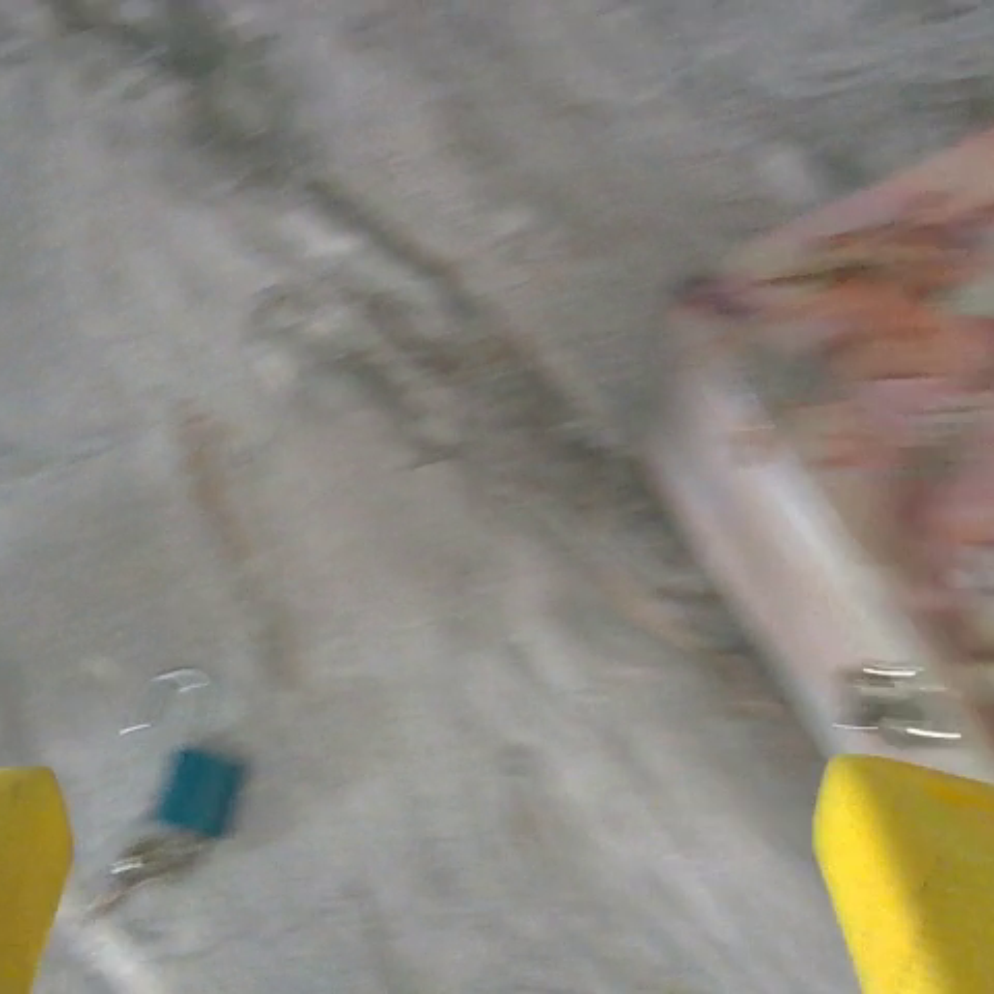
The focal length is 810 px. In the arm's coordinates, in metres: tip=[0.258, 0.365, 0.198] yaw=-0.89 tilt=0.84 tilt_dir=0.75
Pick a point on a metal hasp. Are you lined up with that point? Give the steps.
Metal hasp: at (889, 703)
Where the gripper would land if lowered straight down: (485, 822)
Gap right in the picture ≈ 0.105 m
Gap up in the picture ≈ 0.025 m
Picture right, in the arm's axes = (cos(yaw), sin(yaw)) = (cos(-0.89), sin(-0.89)) = (0.629, -0.777)
Picture up, in the arm's axes = (-sin(yaw), cos(yaw)) = (0.777, 0.629)
Move = gap right × picture right + gap up × picture up = 0.105 × (0.629, -0.777) + 0.025 × (0.777, 0.629) = (0.085, -0.066) m
Goal = tip + move = (0.258, 0.365) + (0.085, -0.066) = (0.343, 0.299) m
Length of the move = √(0.085² + (-0.066)²) = 0.108 m
Lined up (within 0.02 m)? 0.108 ≥ 0.02, so no
